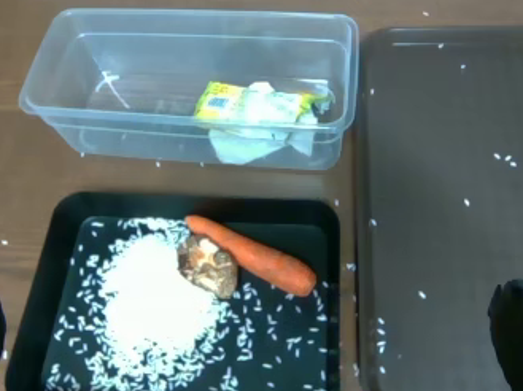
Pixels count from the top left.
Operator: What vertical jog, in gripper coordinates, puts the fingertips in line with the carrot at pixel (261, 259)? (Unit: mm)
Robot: Down 235 millimeters.
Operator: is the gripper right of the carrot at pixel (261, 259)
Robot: No.
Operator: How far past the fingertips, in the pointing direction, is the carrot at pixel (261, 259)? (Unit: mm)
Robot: About 288 millimeters.
